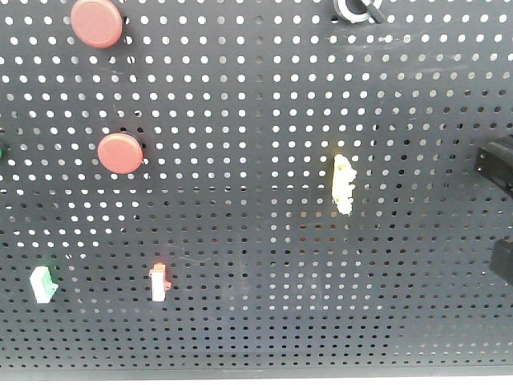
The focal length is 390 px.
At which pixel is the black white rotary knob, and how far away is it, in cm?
(349, 15), 32.0 cm
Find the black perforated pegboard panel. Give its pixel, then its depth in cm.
(242, 113), 36.5 cm
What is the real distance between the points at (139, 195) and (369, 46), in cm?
25.8
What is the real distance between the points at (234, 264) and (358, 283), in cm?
14.5
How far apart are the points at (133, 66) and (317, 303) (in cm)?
32.5
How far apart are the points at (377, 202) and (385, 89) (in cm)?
11.7
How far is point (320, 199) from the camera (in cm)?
40.6
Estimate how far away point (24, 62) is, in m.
0.340
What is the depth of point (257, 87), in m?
0.354
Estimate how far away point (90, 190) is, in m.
0.396
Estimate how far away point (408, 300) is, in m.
0.466
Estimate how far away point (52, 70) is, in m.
0.344
